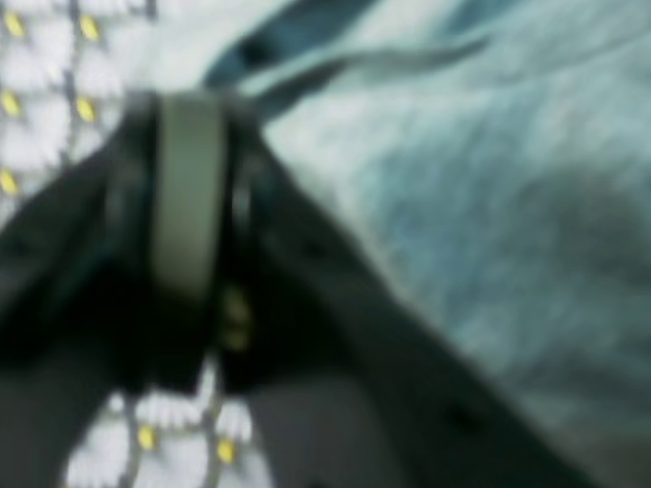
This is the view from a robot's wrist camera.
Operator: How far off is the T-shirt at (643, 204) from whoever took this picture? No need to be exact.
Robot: 0.20 m
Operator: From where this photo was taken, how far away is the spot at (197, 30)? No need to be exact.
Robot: 0.22 m
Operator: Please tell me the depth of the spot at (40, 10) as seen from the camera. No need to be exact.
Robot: 0.22 m
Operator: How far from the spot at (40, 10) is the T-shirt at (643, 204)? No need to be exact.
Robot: 0.18 m
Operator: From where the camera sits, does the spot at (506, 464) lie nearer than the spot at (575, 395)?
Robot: Yes
